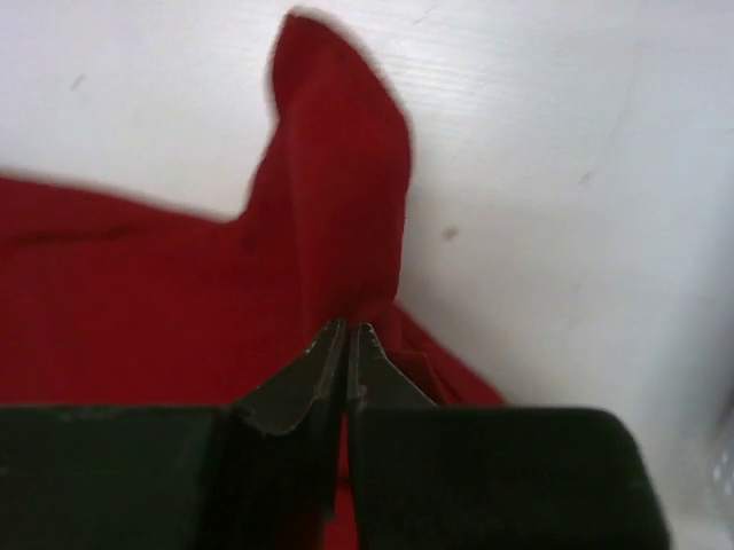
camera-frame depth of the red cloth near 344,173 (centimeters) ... 19.9
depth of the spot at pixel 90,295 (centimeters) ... 25.6
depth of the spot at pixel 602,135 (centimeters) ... 22.3
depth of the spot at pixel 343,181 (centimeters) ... 19.8
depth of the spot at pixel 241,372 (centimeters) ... 26.1
